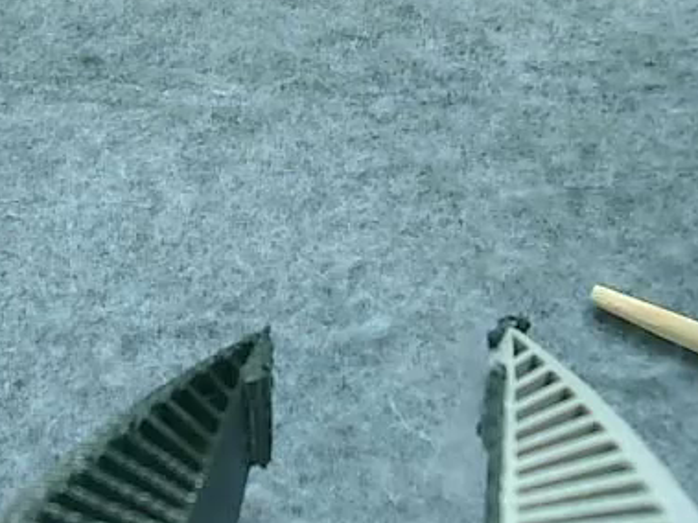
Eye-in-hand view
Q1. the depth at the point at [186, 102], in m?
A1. That's 0.204 m.

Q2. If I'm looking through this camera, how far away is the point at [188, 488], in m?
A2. 0.093 m from the camera.

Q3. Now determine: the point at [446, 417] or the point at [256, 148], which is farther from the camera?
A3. I'd go with the point at [256, 148].

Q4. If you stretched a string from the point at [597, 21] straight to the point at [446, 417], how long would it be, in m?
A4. Approximately 0.098 m.

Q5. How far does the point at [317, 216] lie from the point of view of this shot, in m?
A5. 0.186 m, roughly.

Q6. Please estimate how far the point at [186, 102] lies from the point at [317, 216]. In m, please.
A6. Around 0.048 m, point to point.

